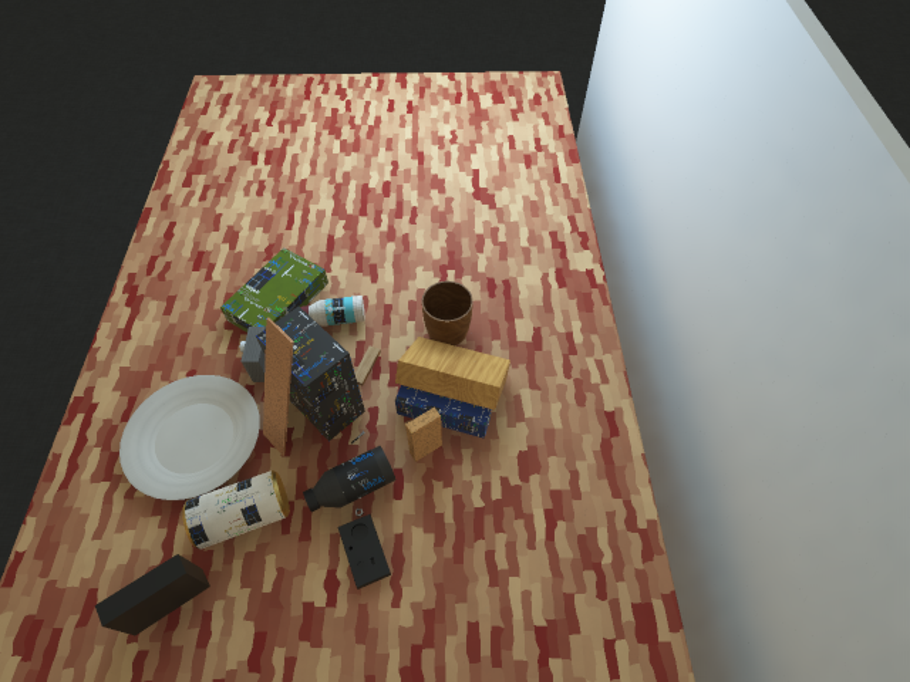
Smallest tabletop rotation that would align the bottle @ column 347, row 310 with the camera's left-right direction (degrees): 9°
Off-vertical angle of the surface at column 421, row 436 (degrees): 1°
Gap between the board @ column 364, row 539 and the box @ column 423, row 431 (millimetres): 99 mm
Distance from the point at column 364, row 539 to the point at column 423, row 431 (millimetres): 163 mm
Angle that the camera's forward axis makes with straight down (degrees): 34°
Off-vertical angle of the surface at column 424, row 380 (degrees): 34°
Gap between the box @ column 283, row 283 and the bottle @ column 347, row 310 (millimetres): 12 mm
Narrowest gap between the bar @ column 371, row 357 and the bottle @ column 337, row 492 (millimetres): 122 mm
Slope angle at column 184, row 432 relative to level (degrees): 0°
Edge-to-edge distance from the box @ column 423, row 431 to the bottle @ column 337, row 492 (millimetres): 37 mm
